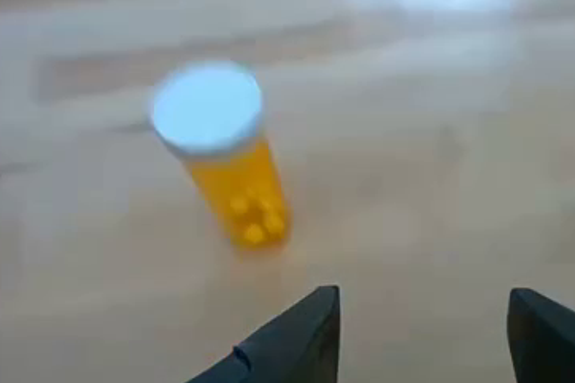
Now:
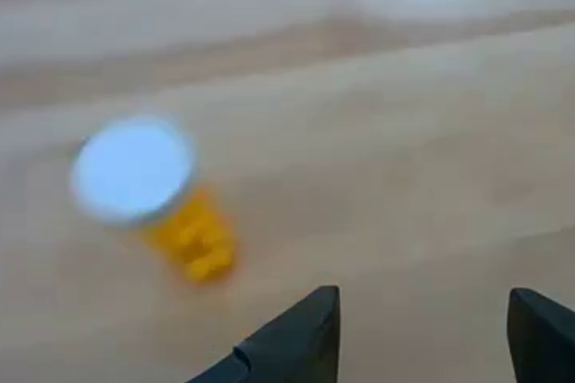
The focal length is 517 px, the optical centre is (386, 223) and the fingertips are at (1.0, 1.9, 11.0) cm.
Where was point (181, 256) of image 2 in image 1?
[236, 223]
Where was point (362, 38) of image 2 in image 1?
[402, 28]
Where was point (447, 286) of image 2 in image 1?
[486, 258]
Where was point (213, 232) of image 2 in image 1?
[269, 199]
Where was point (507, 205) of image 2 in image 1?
[545, 182]
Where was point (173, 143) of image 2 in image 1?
[246, 83]
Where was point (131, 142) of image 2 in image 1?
[204, 81]
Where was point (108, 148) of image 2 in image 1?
[181, 92]
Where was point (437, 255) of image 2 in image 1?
[476, 228]
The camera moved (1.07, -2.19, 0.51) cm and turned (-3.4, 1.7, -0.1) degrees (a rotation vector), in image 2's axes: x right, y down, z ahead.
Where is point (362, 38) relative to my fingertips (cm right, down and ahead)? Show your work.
Match in image 1: (402, 28)
Lens distortion: small
With the camera's turn undone = (402, 28) rotated by (3.4, -1.7, 0.1) degrees = (387, -8)
Disparity in y = -8 - 38 = -46 px
Pixels from centre = -8 - 223 = -231 px
Depth = (focal length * move down - pixels from centre * move ahead) / disparity = (517 * (-2.19) - (-231) * 0.51) / (-46) = (-1132.23 - (-117.81)) / (-46) = -1014.42 / (-46) = 22.1 cm
Right of the camera = (x - centre x) * depth / focal length = (362 - 386) * 22.1 / 517 = -1.0 cm
Down from the camera = (y - centre y) * depth / focal length = (38 - 223) * 22.1 / 517 = -7.9 cm
Offset = (right, down, depth) - fingertips = (-1.0, -7.9, 22.1) - (1.0, 1.9, 11.0) = (-2.0, -9.8, 11.1) cm
Would the fingertips close on that exact spot? no
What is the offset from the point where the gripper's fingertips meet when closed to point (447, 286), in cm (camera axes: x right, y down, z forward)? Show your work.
Match in image 1: (486, 258)
Lens distortion: small
With the camera's turn undone = (486, 258) rotated by (3.4, -1.7, 0.1) degrees = (470, 227)
Disparity in y = 227 - 286 = -59 px
Pixels from centre = 227 - 223 = 4 px
Depth = (focal length * move down - pixels from centre * move ahead) / disparity = (517 * (-2.19) - 4 * 0.51) / (-59) = (-1132.23 - 2.04) / (-59) = -1134.27 / (-59) = 19.2 cm
Right of the camera = (x - centre x) * depth / focal length = (447 - 386) * 19.2 / 517 = 2.3 cm
Down from the camera = (y - centre y) * depth / focal length = (286 - 223) * 19.2 / 517 = 2.3 cm
Offset = (right, down, depth) - fingertips = (2.3, 2.3, 19.2) - (1.0, 1.9, 11.0) = (1.3, 0.4, 8.2) cm
Would the fingertips close on that exact spot? no
